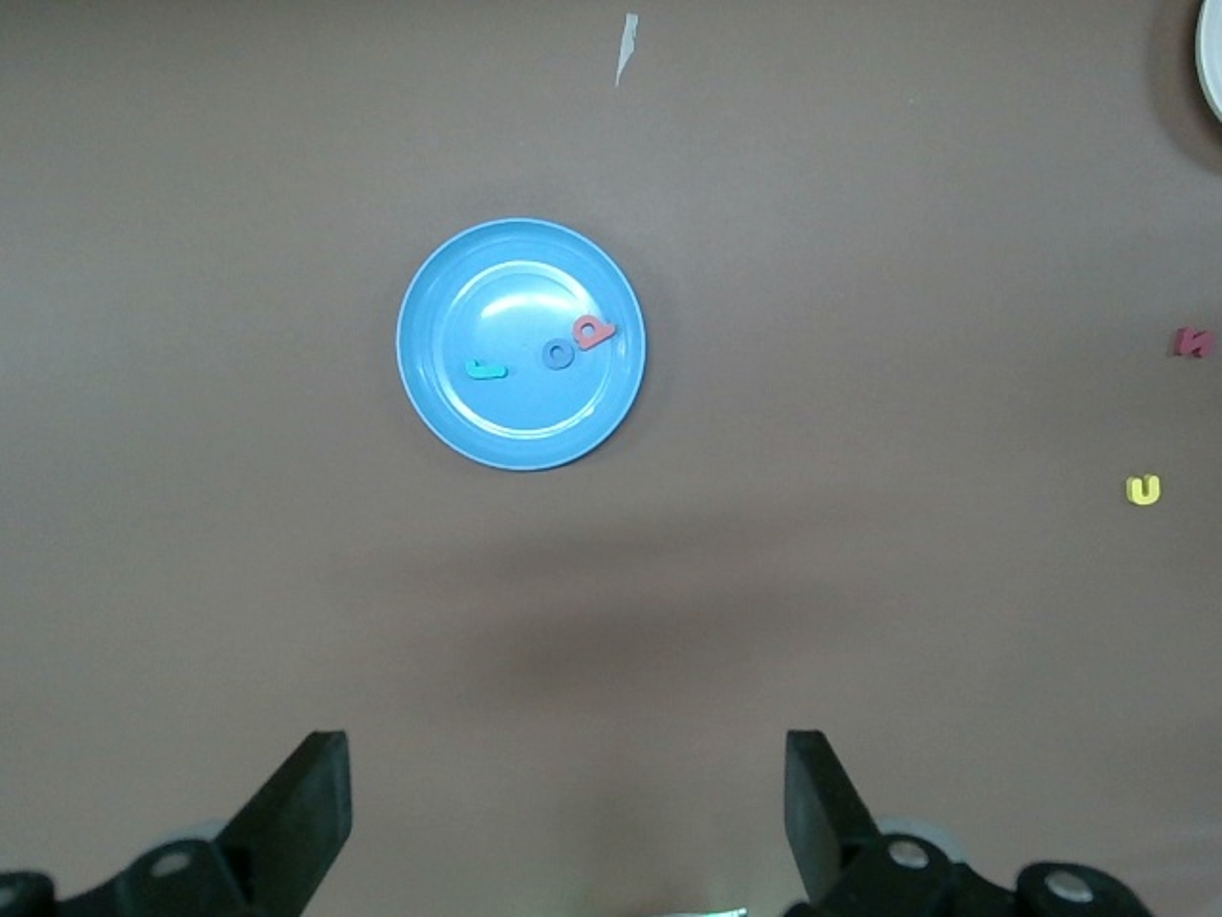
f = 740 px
Looking at the picture, what's the actual width of the blue plate?
=> The span of the blue plate from edge to edge is 19.6 centimetres.
Depth estimate for the blue plate, please.
=> The blue plate is at a depth of 59.9 centimetres.
